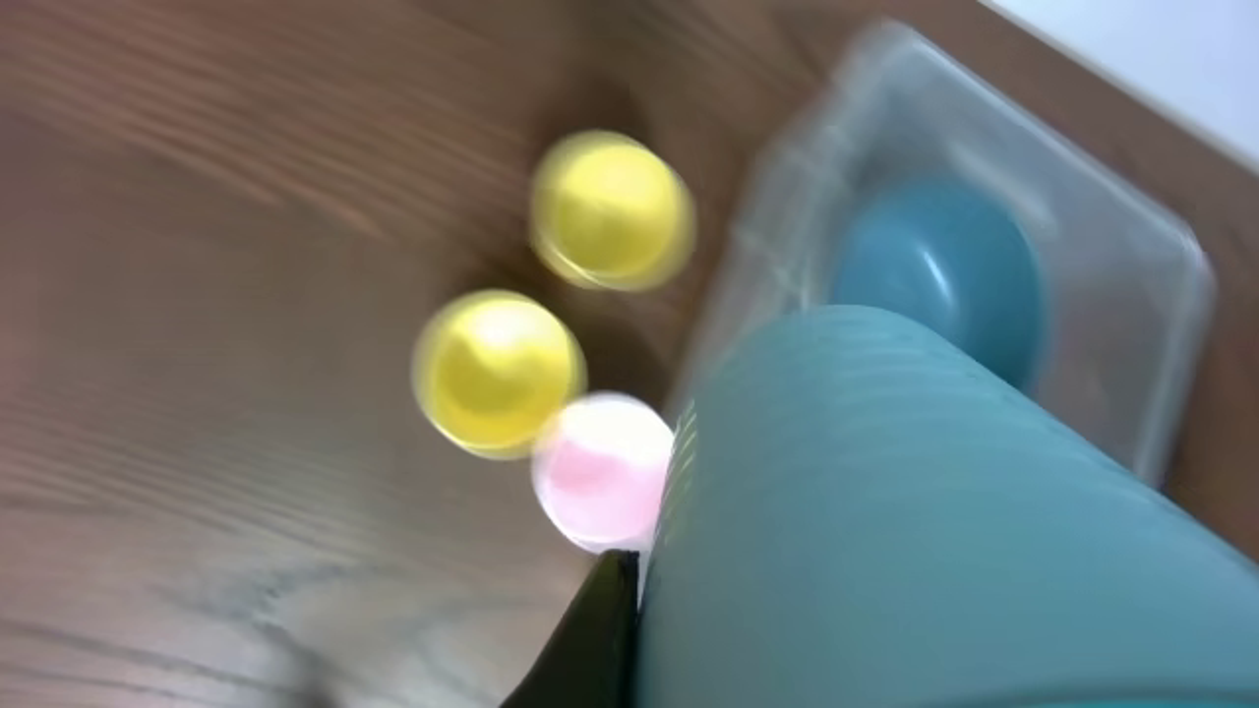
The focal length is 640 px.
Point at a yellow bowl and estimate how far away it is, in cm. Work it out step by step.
Location: (496, 364)
Edge pixels: (441, 429), (546, 309)
Size in pixels = sqrt((546 - 441)^2 + (429 - 309)^2) = 159 px
Actual size ≈ 7.8 cm
Depth = focal length * actual size / size in pixels = 640 * 7.8 / 159 = 31.4 cm
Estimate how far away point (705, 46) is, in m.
0.439
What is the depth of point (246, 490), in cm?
35.2
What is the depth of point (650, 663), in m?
0.062
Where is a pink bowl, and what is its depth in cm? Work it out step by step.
Location: (604, 445)
Edge pixels: (583, 548), (614, 393)
Size in pixels = sqrt((614 - 583)^2 + (548 - 393)^2) = 158 px
Actual size ≈ 8.0 cm
Depth = focal length * actual size / size in pixels = 640 * 8.0 / 158 = 32.4 cm
